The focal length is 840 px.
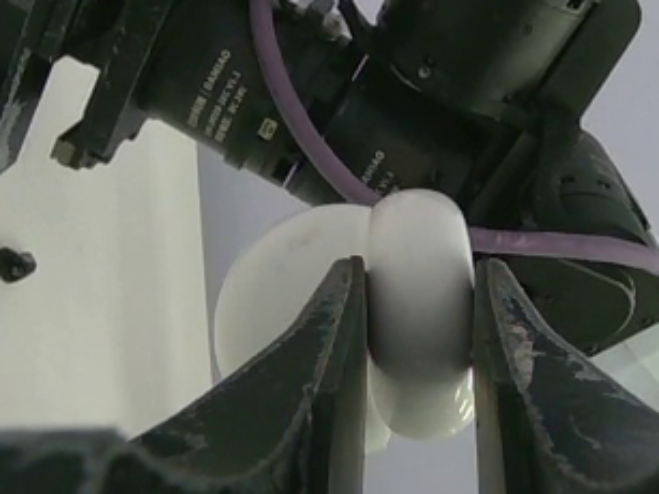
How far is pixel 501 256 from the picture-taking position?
10.42 inches

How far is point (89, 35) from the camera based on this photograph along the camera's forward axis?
0.25 m

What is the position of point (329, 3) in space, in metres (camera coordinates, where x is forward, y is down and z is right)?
(0.275, -0.081, 0.000)

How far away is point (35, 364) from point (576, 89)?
31.0 centimetres

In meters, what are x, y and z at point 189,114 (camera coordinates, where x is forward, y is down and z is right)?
(0.273, -0.043, -0.044)

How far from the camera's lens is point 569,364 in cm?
9.6

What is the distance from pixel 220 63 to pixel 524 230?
0.359ft

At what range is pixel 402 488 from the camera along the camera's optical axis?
0.88 metres

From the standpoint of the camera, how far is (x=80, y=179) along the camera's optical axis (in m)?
0.51

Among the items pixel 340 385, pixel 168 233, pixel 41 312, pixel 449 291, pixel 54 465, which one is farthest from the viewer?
pixel 168 233

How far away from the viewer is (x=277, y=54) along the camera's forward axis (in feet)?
0.84

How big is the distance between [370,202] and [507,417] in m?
0.18

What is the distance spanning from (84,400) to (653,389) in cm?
32.0

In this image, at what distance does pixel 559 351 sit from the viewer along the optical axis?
100 mm

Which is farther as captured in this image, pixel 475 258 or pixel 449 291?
pixel 475 258

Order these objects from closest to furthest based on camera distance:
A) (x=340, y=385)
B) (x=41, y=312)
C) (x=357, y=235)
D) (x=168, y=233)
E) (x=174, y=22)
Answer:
(x=340, y=385), (x=357, y=235), (x=174, y=22), (x=41, y=312), (x=168, y=233)

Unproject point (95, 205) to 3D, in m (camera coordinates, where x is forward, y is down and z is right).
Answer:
(0.532, -0.027, -0.141)

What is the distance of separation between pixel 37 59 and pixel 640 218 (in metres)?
0.20

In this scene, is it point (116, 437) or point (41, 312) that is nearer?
point (116, 437)

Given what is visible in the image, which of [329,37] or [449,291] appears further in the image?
[329,37]

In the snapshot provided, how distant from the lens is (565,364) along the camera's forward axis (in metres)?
0.10

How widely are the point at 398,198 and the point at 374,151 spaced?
0.11 metres

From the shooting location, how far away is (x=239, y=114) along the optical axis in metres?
0.27
